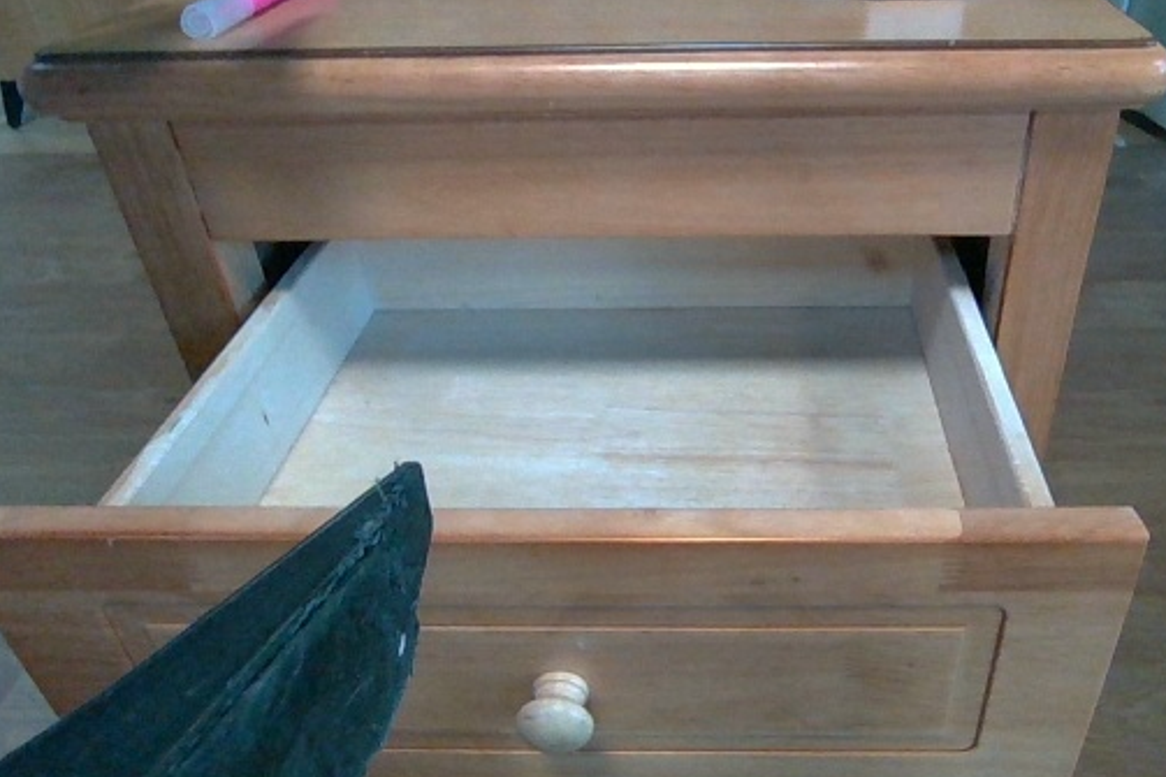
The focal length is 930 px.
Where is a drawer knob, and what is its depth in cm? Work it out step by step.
Location: (555, 720)
Endpoints: (518, 713), (589, 713)
Size in the image = 589 − 518 = 71 px
Real size ≈ 2.3 cm
Distance from the camera = focal length × real size ÷ size in the image = 930 × 2.3 ÷ 71 = 30.1 cm
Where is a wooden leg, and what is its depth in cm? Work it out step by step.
Location: (1037, 267)
Endpoints: (993, 264), (1082, 283)
Size in the image = √((1082 − 993)² + (283 − 264)²) = 91 px
Real size ≈ 4.3 cm
Distance from the camera = focal length × real size ÷ size in the image = 930 × 4.3 ÷ 91 = 43.9 cm
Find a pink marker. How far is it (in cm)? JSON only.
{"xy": [219, 12], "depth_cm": 39.9}
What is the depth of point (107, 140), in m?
0.406
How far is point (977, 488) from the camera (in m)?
0.403
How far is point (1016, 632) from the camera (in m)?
0.295
